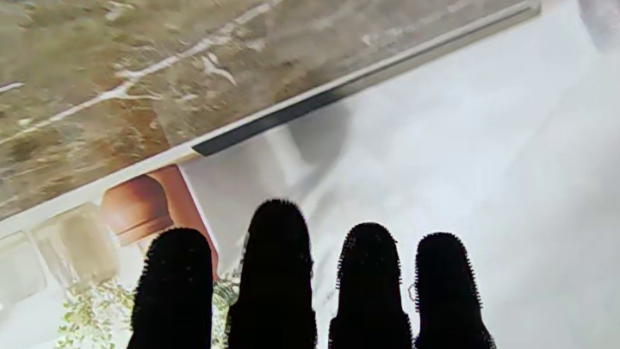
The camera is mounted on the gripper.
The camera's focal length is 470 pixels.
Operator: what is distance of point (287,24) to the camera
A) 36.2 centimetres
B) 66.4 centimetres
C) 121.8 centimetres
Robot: A)
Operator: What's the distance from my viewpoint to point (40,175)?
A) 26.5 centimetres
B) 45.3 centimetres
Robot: B)
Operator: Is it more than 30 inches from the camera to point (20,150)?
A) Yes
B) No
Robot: B)
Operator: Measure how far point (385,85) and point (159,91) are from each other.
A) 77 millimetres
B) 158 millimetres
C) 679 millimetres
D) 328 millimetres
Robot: D)
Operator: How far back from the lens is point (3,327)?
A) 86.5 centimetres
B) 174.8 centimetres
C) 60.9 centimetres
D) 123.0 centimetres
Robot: C)
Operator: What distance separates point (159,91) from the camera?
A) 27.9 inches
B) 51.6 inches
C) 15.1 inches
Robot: C)
